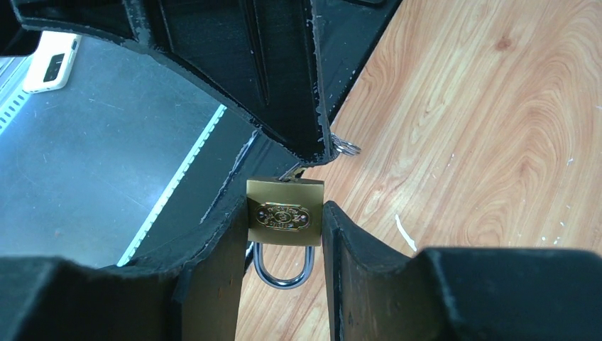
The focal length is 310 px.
What distance is the surface at column 101, row 124 from the camera at? -> 16.3 inches
Tell me the distance between the camera and the surface at column 502, row 79. -> 11.2 inches
Which of these is closer to the viewer: the surface at column 155, row 207 or the surface at column 407, row 150? -> the surface at column 407, row 150
What's the depth of the surface at column 551, row 106 in this frame? -> 10.4 inches
